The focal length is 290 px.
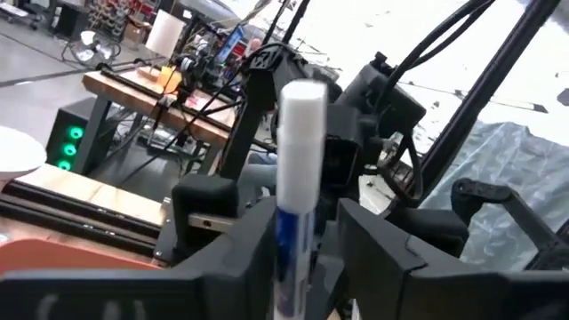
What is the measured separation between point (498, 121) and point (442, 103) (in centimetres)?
151.2

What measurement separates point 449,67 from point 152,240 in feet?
13.435

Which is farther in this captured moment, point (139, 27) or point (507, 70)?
point (139, 27)

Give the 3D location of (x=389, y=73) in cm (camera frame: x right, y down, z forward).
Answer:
(8.6, -7.4, 23.8)

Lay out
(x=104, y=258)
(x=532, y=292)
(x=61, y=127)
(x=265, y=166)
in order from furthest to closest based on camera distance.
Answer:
(x=265, y=166)
(x=61, y=127)
(x=104, y=258)
(x=532, y=292)

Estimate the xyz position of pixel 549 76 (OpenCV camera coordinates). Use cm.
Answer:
(244.6, -80.3, 264.7)

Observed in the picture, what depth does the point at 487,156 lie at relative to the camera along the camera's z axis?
87.88 inches

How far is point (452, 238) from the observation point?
17.2cm

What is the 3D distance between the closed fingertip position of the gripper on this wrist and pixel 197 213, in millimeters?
114

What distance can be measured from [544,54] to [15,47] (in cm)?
603.9

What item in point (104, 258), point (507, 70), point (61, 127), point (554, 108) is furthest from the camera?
point (554, 108)

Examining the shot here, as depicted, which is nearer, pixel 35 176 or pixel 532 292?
pixel 532 292

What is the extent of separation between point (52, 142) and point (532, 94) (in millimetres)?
3910

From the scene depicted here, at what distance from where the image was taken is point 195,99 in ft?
5.815

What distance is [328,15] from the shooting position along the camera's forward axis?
3.835 metres

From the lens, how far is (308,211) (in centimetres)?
7.9

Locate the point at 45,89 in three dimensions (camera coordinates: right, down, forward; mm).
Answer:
(-2584, -786, 3060)

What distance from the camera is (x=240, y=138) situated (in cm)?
52.4

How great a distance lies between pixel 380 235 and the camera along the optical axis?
7.6 centimetres

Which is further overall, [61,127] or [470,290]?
[61,127]

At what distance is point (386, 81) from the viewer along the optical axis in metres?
0.224

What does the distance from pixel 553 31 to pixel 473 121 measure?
3.224 meters

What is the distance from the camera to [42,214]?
464 millimetres

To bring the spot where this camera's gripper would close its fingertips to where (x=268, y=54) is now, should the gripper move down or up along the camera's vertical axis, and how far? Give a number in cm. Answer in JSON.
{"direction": "up", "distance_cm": 19.8}

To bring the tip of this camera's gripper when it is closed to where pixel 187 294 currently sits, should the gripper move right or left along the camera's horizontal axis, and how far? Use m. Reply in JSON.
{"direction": "left", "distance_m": 0.022}

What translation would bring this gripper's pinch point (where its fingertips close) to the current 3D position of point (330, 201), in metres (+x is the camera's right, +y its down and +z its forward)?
(0.020, 0.007, 0.085)

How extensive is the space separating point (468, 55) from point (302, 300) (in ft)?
14.017
